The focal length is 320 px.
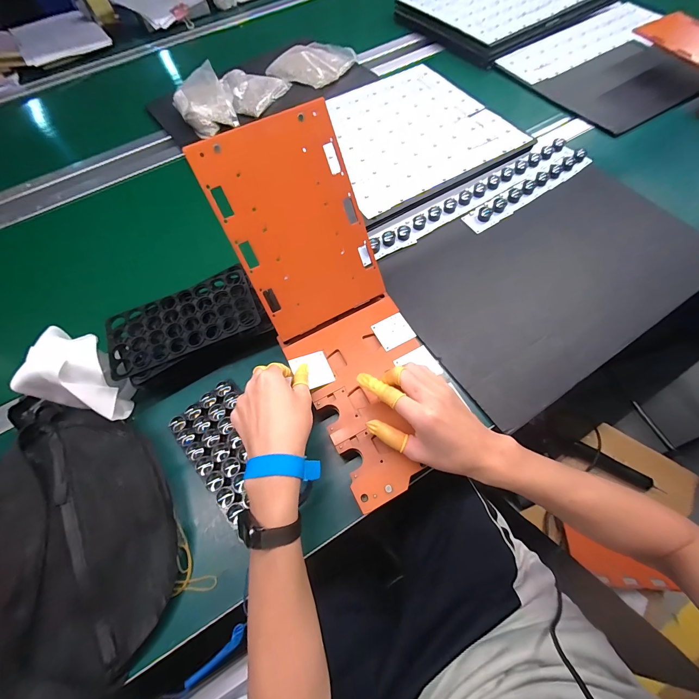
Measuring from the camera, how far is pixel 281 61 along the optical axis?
0.768m

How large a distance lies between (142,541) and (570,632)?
526 mm

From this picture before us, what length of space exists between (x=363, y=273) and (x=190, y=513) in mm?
371

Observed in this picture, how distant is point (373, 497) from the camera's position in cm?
34.9

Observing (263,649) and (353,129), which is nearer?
(263,649)

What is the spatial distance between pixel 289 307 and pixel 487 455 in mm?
283

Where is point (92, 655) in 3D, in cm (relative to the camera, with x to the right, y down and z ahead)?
(-25.3, 30.1, 31.3)

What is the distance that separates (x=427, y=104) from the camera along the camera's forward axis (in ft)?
2.235

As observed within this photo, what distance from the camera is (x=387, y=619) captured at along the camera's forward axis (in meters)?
0.636

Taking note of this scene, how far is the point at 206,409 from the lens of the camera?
0.419m

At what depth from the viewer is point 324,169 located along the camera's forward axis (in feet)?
1.210

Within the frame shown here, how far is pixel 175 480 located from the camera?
15.86 inches

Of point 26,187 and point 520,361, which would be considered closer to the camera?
point 520,361

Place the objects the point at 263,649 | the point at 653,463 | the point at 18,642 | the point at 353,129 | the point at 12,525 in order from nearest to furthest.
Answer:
the point at 263,649, the point at 18,642, the point at 12,525, the point at 353,129, the point at 653,463

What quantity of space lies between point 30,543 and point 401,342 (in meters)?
0.483

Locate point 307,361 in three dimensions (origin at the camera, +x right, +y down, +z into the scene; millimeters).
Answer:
(-54, 15, 409)

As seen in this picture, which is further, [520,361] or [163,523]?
[520,361]

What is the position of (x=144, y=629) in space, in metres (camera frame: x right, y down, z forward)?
(-0.209, 0.286, 0.325)

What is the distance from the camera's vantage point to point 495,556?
45.4 centimetres

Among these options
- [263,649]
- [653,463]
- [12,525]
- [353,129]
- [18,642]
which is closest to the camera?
[263,649]

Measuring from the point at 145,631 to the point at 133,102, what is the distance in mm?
1348

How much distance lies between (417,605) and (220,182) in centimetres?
60.2

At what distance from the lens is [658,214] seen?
0.533 m
